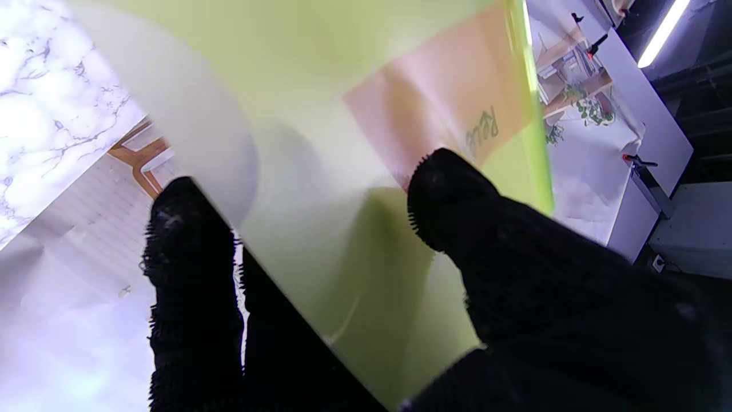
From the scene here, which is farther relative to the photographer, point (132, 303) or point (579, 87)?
point (579, 87)

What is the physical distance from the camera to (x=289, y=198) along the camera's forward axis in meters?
0.100

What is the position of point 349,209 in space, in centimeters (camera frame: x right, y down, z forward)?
(-0.3, 0.0, 11.0)

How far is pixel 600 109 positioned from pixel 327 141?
127.5 centimetres

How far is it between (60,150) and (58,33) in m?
0.147

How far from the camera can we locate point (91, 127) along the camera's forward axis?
1.095ft

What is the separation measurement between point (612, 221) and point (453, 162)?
3.985 feet

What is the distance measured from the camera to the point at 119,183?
1.685 feet

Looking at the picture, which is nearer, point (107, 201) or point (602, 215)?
point (107, 201)

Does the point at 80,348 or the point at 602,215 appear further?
the point at 602,215

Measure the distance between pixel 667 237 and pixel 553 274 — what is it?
2.790m

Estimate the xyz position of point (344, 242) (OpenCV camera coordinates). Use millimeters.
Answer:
(-5, 11, 108)

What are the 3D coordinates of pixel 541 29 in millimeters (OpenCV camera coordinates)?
(579, -569, 977)

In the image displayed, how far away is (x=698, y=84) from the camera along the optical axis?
102.09 inches

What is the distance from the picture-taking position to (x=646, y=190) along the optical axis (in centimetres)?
202.9

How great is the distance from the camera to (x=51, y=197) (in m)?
0.363

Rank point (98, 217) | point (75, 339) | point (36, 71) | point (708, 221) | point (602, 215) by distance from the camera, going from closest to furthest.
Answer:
point (36, 71)
point (75, 339)
point (98, 217)
point (602, 215)
point (708, 221)

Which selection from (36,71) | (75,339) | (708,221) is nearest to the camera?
(36,71)

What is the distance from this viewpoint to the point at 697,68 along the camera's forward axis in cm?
266.2

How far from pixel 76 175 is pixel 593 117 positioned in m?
1.332

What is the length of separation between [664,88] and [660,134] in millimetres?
1281

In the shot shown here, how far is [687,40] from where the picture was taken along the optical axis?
9.396 feet

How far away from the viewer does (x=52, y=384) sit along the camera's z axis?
401 mm
